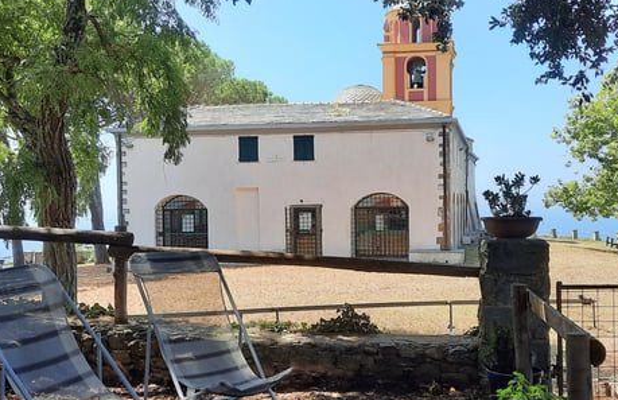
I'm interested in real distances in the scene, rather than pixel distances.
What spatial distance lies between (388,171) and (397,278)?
3.92 metres

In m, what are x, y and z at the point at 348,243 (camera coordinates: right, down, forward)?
(1.33, 1.43, 19.60)

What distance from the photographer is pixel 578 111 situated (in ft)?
73.6

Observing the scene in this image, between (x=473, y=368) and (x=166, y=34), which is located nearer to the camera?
(x=473, y=368)

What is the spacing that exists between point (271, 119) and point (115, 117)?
12666 millimetres

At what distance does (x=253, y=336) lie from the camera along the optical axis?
14.6 ft

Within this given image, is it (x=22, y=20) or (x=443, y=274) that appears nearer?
(x=443, y=274)

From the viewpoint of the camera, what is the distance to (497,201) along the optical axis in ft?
13.1

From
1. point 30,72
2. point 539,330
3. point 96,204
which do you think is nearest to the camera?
point 539,330

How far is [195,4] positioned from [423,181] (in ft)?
38.2

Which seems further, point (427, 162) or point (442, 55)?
point (442, 55)

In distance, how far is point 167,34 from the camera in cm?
775

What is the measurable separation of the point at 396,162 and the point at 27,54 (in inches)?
534

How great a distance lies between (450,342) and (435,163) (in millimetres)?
14761

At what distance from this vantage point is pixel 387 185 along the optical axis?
19.1m

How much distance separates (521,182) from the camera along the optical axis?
155 inches

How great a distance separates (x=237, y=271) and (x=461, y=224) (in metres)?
9.02

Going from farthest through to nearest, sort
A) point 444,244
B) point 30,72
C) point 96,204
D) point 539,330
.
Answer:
point 96,204 > point 444,244 > point 30,72 > point 539,330

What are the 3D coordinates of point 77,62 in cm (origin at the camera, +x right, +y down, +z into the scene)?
(-231, -139, 629)

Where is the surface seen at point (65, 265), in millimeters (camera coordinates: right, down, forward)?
(-2693, 739, 6952)

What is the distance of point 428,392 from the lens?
156 inches

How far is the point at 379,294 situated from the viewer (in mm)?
13483

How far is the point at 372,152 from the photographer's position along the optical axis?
19.1 metres
